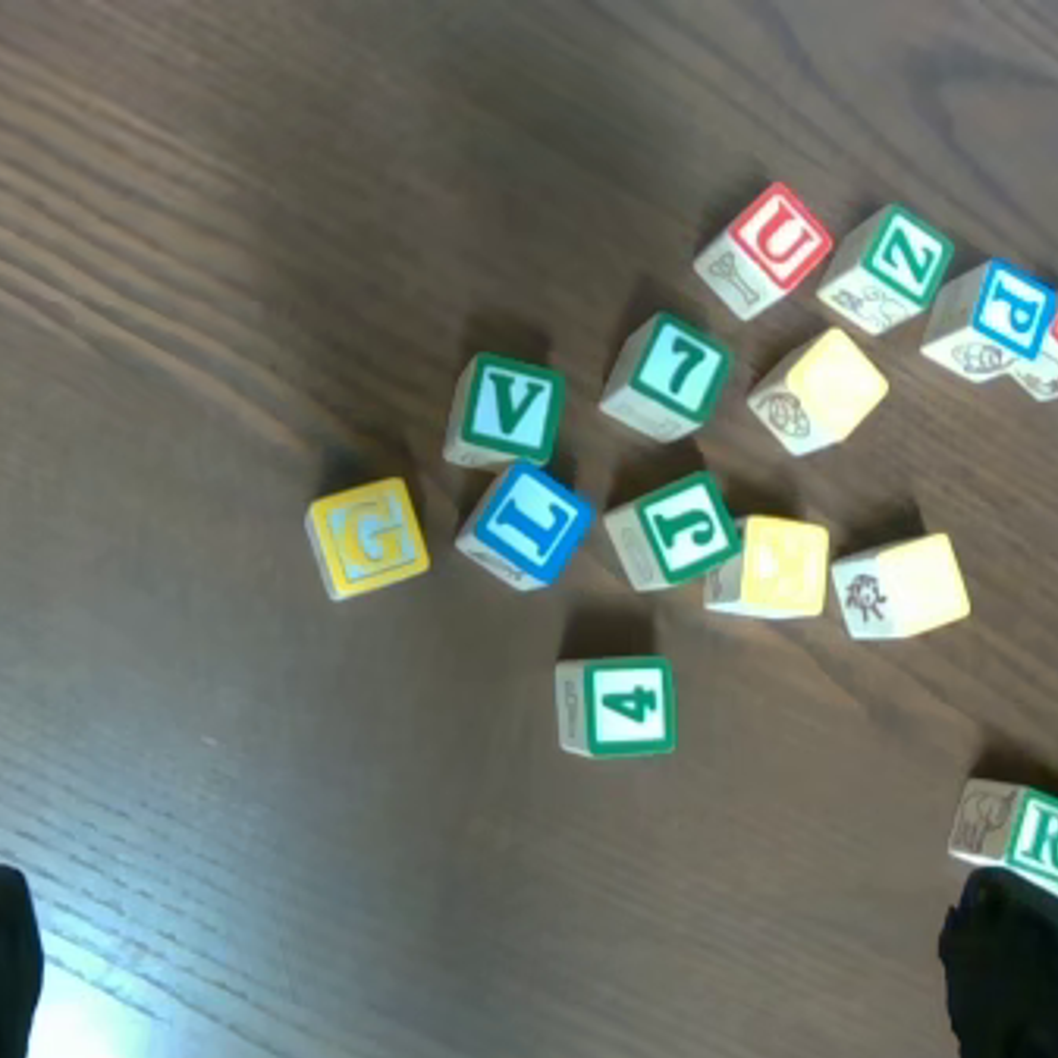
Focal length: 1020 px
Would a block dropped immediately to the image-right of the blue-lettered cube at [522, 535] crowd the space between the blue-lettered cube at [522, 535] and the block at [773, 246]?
Yes

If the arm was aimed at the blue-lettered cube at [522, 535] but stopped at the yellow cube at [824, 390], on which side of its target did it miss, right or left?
Right

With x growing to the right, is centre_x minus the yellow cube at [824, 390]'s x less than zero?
Yes

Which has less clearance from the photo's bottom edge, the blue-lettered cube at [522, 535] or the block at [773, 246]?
The blue-lettered cube

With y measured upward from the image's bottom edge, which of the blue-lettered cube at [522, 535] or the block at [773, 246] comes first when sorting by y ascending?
The blue-lettered cube

